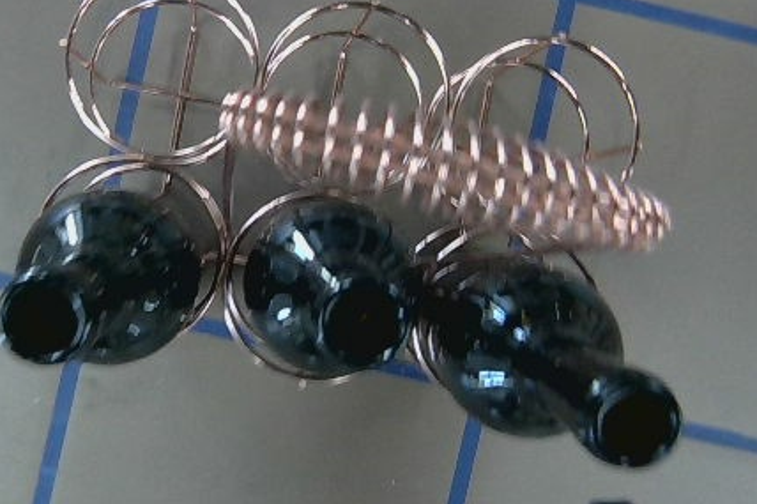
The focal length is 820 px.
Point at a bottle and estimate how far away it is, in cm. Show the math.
Pixel: (520, 338)
Endpoints: (520, 434), (587, 284)
Size in pixels = sqrt((587 - 520)^2 + (434 - 284)^2) = 164 px
True size ≈ 6.4 cm
Depth = focal length * true size / size in pixels = 820 * 6.4 / 164 = 32.0 cm
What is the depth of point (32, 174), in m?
0.479
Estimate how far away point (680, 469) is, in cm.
48.7
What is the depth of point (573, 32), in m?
0.482
